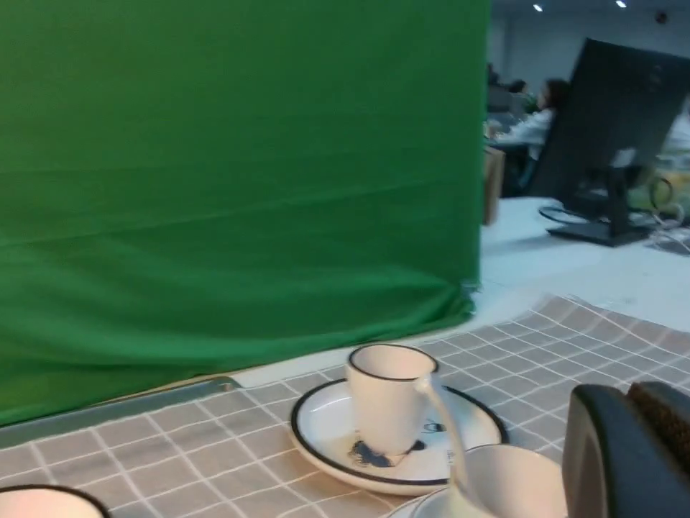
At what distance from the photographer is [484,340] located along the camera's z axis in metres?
0.85

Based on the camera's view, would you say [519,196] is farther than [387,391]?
Yes

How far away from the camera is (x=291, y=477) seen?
52.0 centimetres

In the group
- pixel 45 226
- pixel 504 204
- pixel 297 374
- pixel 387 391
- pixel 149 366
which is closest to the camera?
pixel 387 391

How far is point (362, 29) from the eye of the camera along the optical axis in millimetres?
731

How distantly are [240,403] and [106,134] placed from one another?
0.28 meters

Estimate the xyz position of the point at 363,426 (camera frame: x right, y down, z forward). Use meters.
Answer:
(0.015, 0.141, 0.543)

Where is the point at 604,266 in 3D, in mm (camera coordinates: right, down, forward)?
(527, 15, 1306)

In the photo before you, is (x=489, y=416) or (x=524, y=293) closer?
(x=489, y=416)

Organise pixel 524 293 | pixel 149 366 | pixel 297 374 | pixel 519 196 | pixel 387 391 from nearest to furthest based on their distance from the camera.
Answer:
pixel 387 391 < pixel 149 366 < pixel 297 374 < pixel 524 293 < pixel 519 196

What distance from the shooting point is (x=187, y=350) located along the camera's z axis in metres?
0.67

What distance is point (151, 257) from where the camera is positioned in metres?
0.64

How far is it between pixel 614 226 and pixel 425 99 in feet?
3.12

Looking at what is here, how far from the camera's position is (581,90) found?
1.43m

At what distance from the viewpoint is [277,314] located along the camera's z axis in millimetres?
736

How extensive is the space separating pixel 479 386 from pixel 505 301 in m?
0.33

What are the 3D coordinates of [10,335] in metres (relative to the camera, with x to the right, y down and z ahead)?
(-0.288, 0.066, 0.574)

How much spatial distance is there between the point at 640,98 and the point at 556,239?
385mm

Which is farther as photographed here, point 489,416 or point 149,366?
point 149,366

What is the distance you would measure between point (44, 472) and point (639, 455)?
0.52 metres

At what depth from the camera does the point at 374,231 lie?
80.3 cm

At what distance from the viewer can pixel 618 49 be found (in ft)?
4.70

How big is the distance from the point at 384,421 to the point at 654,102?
1.34 m
